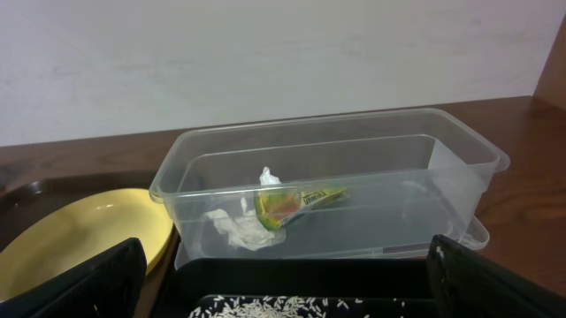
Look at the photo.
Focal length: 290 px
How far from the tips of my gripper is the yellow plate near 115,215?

Around 14.3 inches

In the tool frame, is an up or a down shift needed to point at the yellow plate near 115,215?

Down

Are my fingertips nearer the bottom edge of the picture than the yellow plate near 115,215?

Yes

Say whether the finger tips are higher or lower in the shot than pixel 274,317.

Higher

